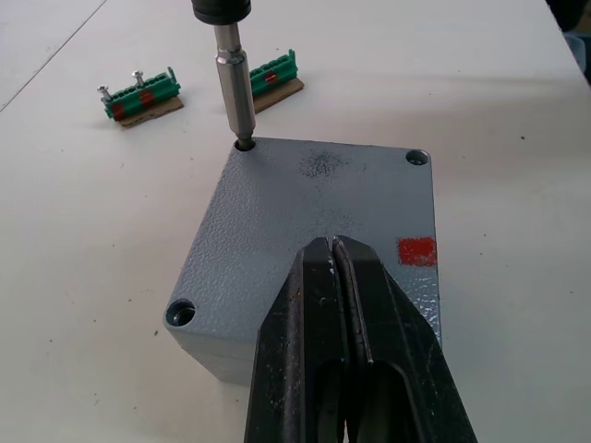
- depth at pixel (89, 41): 303 millimeters.
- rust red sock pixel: No rust red sock visible.
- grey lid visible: Yes.
